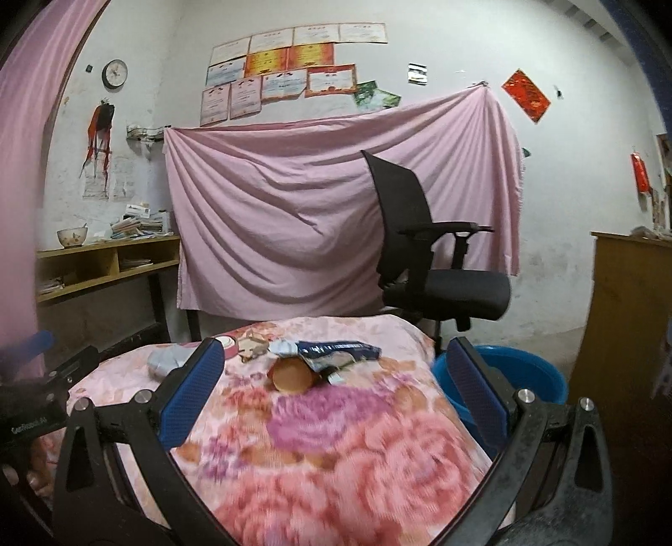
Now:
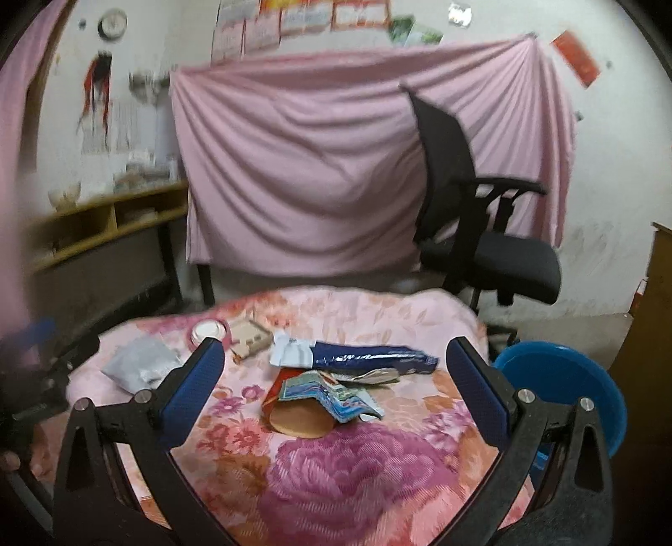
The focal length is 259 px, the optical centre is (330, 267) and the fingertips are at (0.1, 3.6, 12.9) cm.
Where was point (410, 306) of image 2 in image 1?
[366, 323]
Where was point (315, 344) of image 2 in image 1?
[299, 342]
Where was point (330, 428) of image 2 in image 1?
[310, 385]
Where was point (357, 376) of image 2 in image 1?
[326, 358]
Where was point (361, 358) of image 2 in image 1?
[328, 348]
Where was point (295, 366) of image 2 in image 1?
[286, 353]
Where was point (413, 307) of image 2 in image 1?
[368, 323]
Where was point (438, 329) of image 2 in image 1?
[384, 335]
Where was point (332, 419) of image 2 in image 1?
[312, 374]
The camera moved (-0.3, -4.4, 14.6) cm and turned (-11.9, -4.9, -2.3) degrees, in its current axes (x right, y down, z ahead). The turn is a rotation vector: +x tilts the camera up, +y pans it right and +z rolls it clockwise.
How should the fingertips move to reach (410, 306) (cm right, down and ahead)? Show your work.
Match in image 1: (366, 323)
Lens distortion: small
With the camera's turn undone = (366, 323) rotated by (11.9, 4.9, 2.3) degrees = (387, 271)
Parallax in y = 271 − 306 = -35 px
Pixels from centre = 271 − 267 = 4 px
Depth = (focal length × move down − pixels from centre × move ahead) / parallax = (259 × (-4.4) − 4 × 14.6) / (-35) = (-1139.6 − 58.4) / (-35) = -1198 / (-35) = 34.2 cm
Right of the camera ≈ 11.1 cm
Down from the camera ≈ 5.3 cm
Offset = (right, down, depth) − fingertips = (11.1, 5.3, 34.2) − (0.1, 3.6, 12.9) = (11.0, 1.7, 21.3) cm
Between the fingers? no
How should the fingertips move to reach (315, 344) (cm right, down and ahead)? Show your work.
Match in image 1: (299, 342)
Lens distortion: small
With the camera's turn undone = (299, 342) rotated by (11.9, 4.9, 2.3) degrees = (320, 285)
Parallax in y = 285 − 344 = -59 px
Pixels from centre = 285 − 267 = 18 px
Depth = (focal length × move down − pixels from centre × move ahead) / parallax = (259 × (-4.4) − 18 × 14.6) / (-59) = (-1139.6 − 262.8) / (-59) = -1402.4 / (-59) = 23.8 cm
Right of the camera ≈ -1.4 cm
Down from the camera ≈ 7.3 cm
Offset = (right, down, depth) − fingertips = (-1.4, 7.3, 23.8) − (0.1, 3.6, 12.9) = (-1.5, 3.7, 10.9) cm
Between the fingers? no
